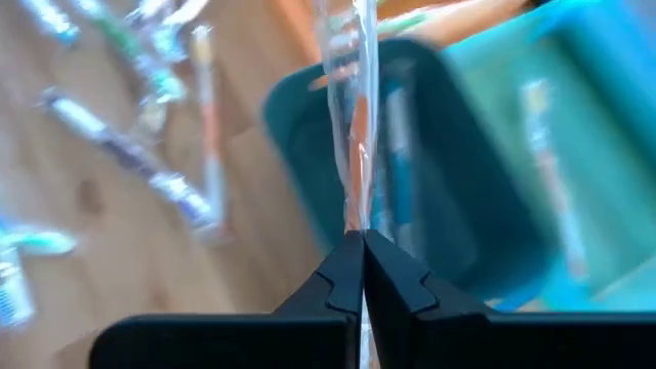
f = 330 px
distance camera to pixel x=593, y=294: 28.8 cm
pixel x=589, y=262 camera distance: 29.2 cm
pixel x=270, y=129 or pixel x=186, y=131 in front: pixel x=270, y=129
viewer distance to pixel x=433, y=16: 32.7 cm
